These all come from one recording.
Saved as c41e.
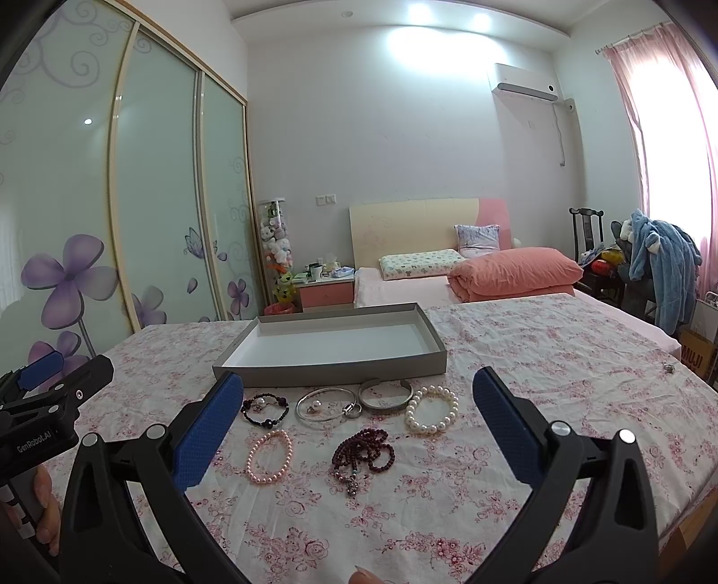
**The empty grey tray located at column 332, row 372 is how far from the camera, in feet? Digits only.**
1.1

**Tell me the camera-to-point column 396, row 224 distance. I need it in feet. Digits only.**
7.7

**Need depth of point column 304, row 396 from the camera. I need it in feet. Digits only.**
1.1

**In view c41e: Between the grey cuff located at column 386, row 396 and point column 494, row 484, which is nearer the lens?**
point column 494, row 484

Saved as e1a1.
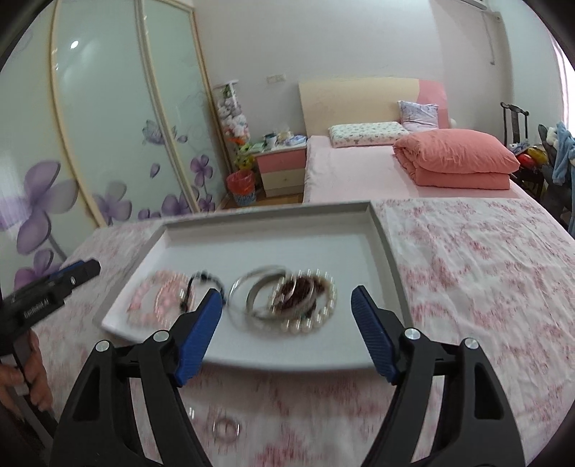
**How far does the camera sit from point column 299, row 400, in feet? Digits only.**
0.4

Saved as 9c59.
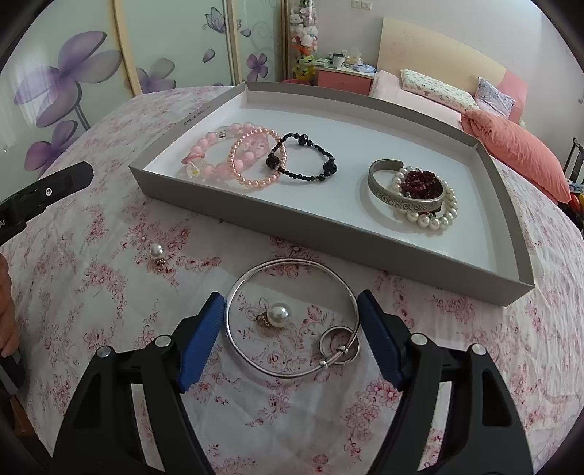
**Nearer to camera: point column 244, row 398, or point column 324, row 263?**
point column 244, row 398

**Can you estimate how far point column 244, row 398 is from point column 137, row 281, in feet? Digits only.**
0.3

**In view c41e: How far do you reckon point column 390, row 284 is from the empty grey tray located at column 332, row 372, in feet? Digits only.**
5.2

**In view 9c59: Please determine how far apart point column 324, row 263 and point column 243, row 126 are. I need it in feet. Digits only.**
0.6

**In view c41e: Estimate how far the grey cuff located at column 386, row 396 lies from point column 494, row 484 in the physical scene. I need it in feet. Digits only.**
0.6

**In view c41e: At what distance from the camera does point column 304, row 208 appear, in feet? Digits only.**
7.8

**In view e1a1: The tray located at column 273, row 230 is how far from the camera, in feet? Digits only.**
1.0

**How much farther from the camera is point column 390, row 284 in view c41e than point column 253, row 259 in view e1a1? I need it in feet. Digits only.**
5.4

